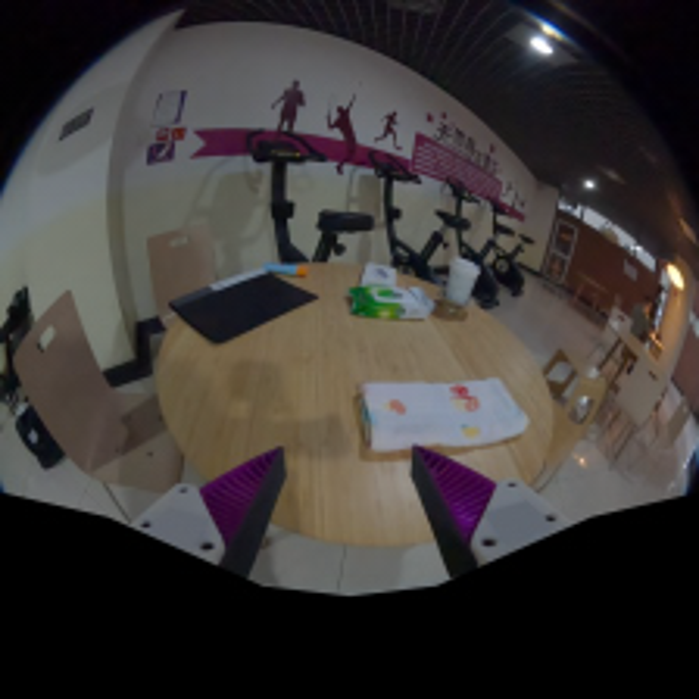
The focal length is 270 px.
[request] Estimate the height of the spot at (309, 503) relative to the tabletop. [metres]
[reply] It's 0.000 meters up.
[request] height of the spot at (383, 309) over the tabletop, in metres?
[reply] Its height is 0.017 meters.
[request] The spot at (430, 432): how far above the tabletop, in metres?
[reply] It's 0.021 meters up.
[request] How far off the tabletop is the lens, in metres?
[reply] The camera is at 0.308 meters.
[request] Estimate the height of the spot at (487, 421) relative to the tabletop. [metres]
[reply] Its height is 0.018 meters.
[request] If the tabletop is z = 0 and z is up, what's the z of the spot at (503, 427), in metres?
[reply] It's 0.020 meters up.
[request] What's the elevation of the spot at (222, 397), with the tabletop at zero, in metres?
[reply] Its height is 0.000 meters.
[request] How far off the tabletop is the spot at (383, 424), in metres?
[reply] It's 0.023 meters up.
